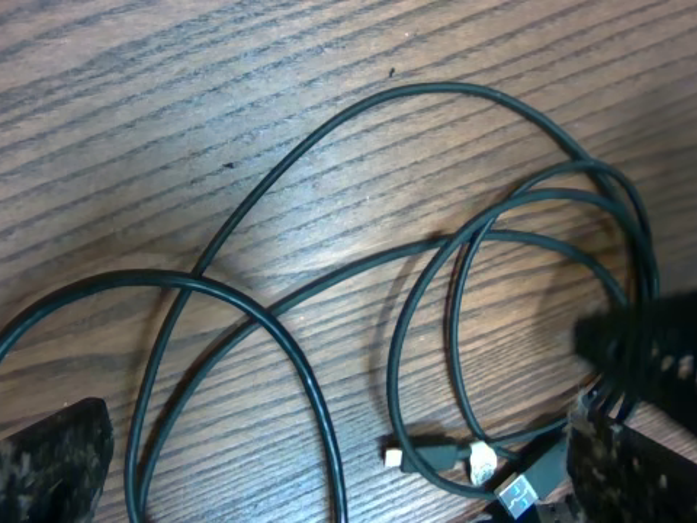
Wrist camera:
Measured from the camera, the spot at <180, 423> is 15.6cm away.
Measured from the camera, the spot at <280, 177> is 15.9cm away.
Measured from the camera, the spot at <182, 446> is 15.7cm away.
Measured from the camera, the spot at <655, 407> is 14.6cm away.
